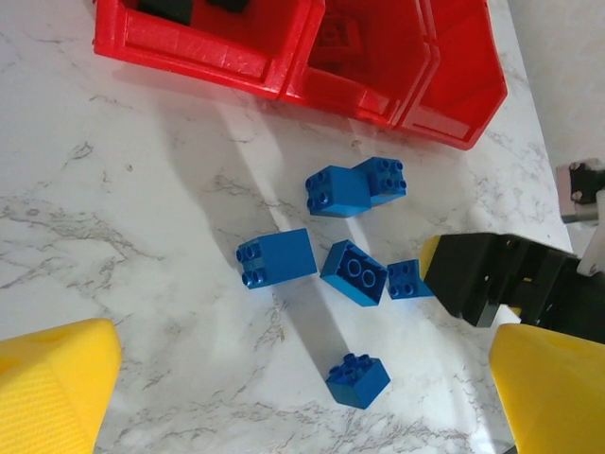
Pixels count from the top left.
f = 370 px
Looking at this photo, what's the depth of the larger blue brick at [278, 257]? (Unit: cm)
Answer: I'd estimate 23.7 cm.
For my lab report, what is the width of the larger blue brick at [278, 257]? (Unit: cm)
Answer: About 3.1 cm.
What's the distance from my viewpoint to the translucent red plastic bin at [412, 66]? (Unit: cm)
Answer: That's 31.0 cm.
